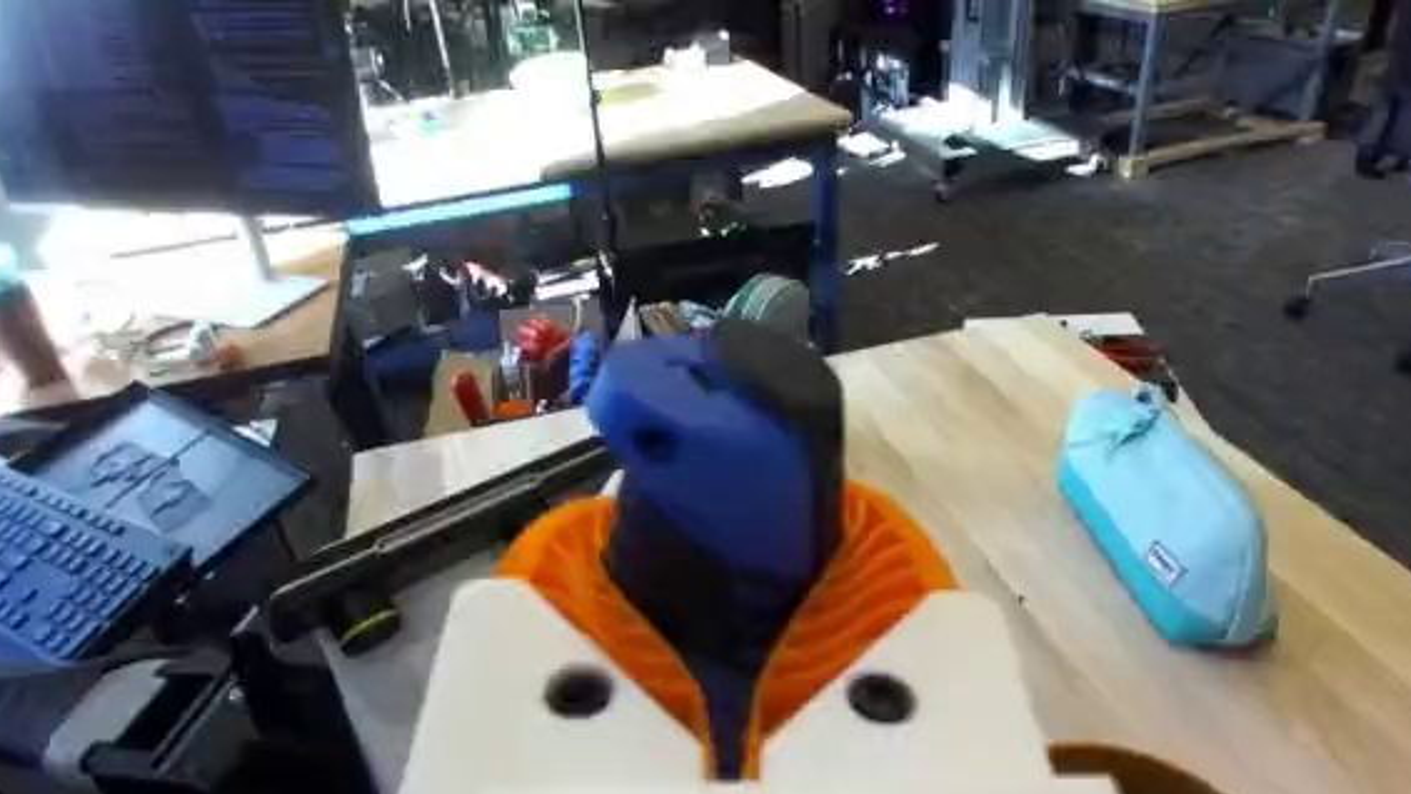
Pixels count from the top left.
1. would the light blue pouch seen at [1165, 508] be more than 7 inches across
no
